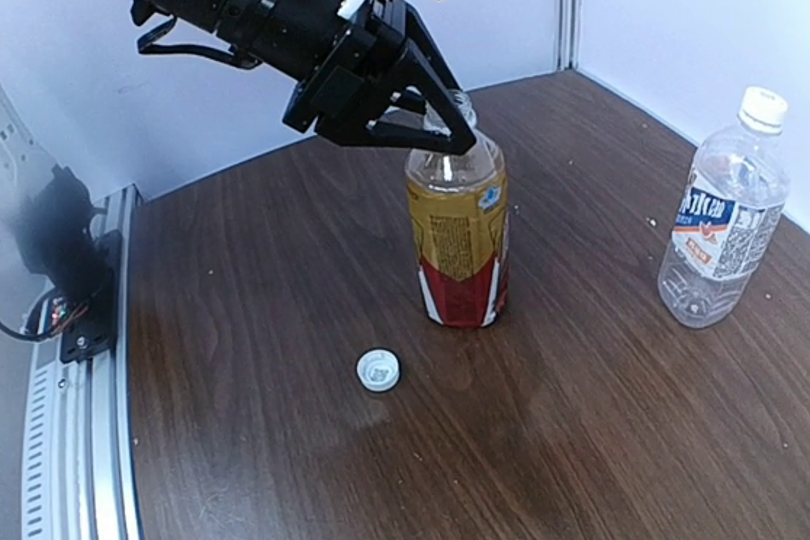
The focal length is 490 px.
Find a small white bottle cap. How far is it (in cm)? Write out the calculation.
Location: (376, 369)
Endpoints: (357, 371), (399, 371)
Size in pixels = 399 - 357 = 42 px
Physical size ~ 3.2 cm
Depth = focal length * physical size / size in pixels = 490 * 3.2 / 42 = 37.3 cm
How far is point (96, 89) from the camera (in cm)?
49.7
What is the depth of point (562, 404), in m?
0.34
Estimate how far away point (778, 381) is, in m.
0.32
